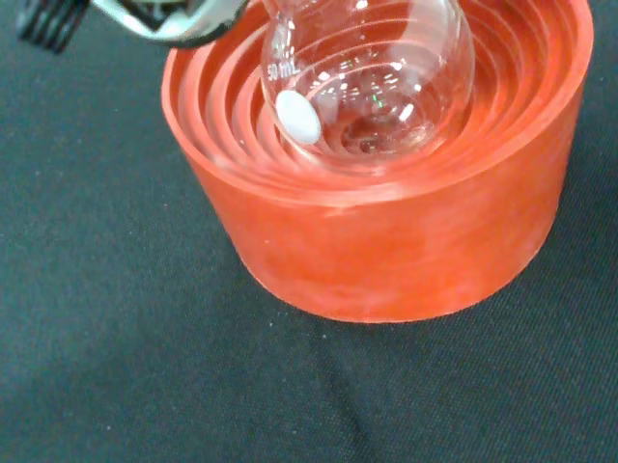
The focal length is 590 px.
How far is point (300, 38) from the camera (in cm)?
12.9
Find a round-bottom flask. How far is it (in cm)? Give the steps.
Pixel: (371, 72)
Edge pixels: (264, 86), (471, 86)
Apparent span = 471 − 264 = 207 px
Actual span ≈ 4.7 cm
Depth = focal length × actual span ÷ apparent span = 590 × 4.7 ÷ 207 = 13.4 cm
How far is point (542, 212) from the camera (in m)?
0.135
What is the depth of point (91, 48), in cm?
24.5
